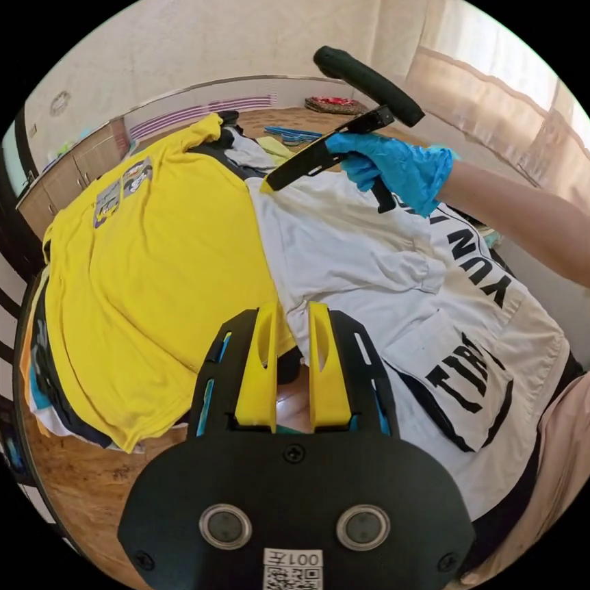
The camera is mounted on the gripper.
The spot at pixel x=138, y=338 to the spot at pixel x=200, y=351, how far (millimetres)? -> Estimated: 74 mm.
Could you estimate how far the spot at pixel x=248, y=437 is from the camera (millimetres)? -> It's 48 mm away.
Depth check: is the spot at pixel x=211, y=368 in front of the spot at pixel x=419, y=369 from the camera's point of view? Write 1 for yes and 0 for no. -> 1
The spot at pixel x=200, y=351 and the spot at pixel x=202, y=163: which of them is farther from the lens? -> It would be the spot at pixel x=202, y=163.
